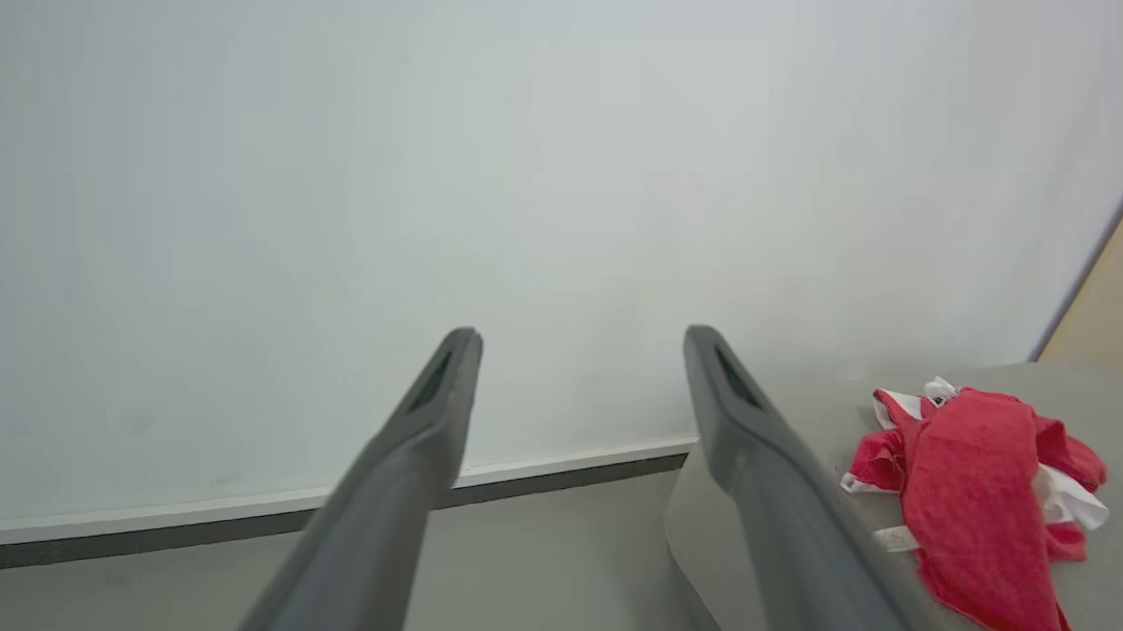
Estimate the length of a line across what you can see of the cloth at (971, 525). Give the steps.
Physical size ≈ 17.0 cm
Endpoints: (943, 603), (1019, 399)
Size in the image = √((1019 - 943)² + (603 - 399)²) = 218 px
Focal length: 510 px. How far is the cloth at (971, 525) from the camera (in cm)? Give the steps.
Distance = focal length · physical size / size in the image = 510 · 17.0 / 218 = 39.8 cm
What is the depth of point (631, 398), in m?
0.803
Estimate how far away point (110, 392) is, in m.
0.484
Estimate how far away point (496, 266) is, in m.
0.606
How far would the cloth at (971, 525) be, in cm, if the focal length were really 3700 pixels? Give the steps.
Distance = focal length · physical size / size in the image = 3700 · 17.0 / 218 = 288.5 cm
